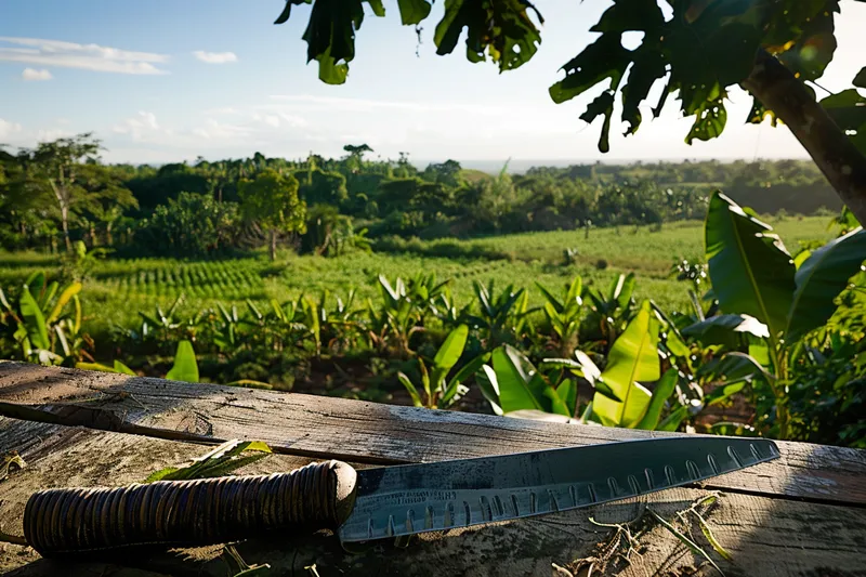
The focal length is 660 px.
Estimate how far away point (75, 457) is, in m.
0.411
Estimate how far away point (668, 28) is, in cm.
54.3
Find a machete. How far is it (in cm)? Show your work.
Position in the image: (376, 496)
Opposite edges: (24, 528), (776, 453)
Apparent size = sqrt((776 - 24)^2 + (528 - 453)^2) = 756 px
Actual size: about 38.6 cm
Depth = focal length * actual size / apparent size = 660 * 38.6 / 756 = 33.7 cm
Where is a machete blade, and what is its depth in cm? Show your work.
Position in the image: (537, 482)
Opposite edges: (352, 511), (777, 449)
Apparent size = sqrt((777 - 352)^2 + (511 - 449)^2) = 429 px
Actual size: about 23.8 cm
Depth = focal length * actual size / apparent size = 660 * 23.8 / 429 = 36.6 cm
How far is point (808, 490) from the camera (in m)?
0.376
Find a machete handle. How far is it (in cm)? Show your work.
Position in the image: (189, 510)
Opposite edges: (24, 526), (352, 494)
Apparent size = sqrt((352 - 24)^2 + (526 - 494)^2) = 330 px
Actual size: about 16.0 cm
Depth = focal length * actual size / apparent size = 660 * 16.0 / 330 = 32.0 cm
